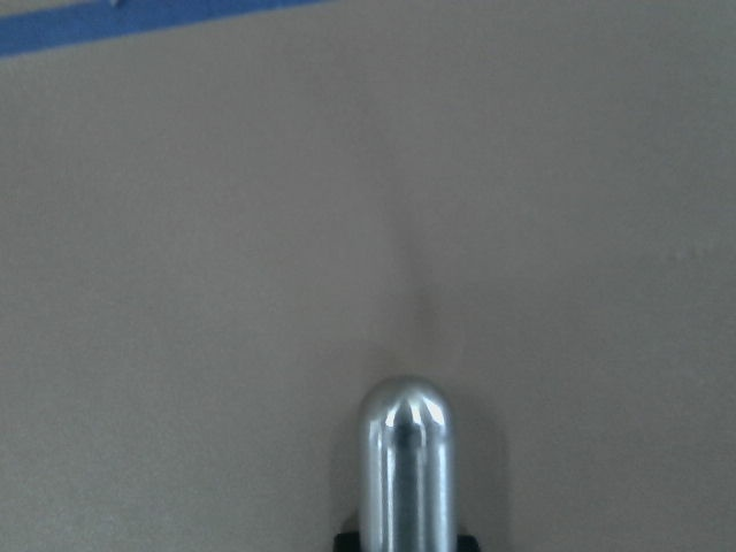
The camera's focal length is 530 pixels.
the spot at pixel (562, 301) depth (meters)	0.144
distance the spot at pixel (597, 474) to the spot at pixel (184, 261) (meters)	0.128
lens-to-spot at pixel (136, 472) distance (meters)	0.151
range the spot at pixel (136, 472) to the spot at pixel (562, 301) (meters)	0.127
measured depth of the spot at pixel (597, 474) (meters)	0.150
real distance the spot at pixel (108, 90) to the spot at pixel (361, 251) (meters)	0.078
